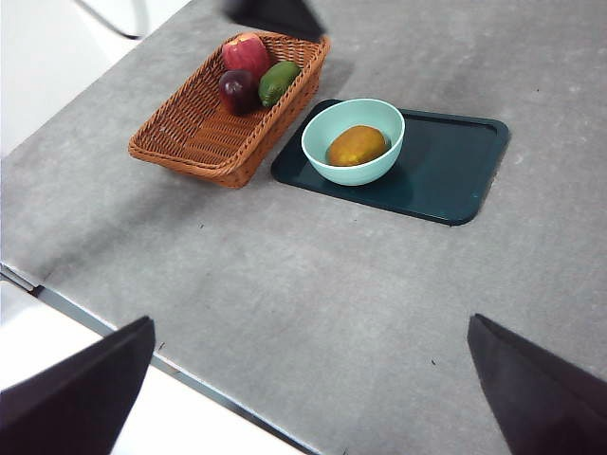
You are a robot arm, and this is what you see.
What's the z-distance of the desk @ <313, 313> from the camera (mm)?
The desk @ <313, 313> sits about 429 mm away.

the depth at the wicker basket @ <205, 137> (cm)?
Close to 63.6 cm.

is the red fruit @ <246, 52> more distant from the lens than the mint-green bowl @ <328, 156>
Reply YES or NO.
YES.

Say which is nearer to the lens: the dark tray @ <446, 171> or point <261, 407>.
Point <261, 407> is closer.

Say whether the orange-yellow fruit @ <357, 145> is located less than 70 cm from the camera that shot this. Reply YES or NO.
YES.

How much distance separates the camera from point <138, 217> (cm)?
Around 57.9 cm.

